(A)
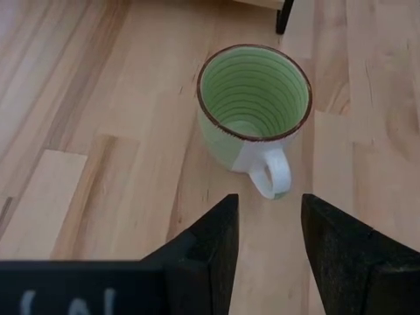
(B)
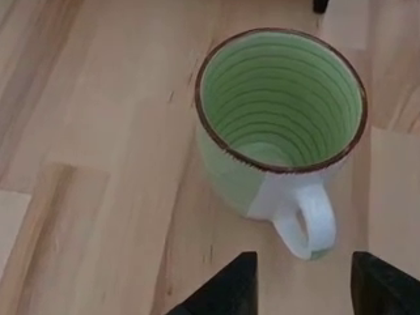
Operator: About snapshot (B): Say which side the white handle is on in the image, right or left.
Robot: right
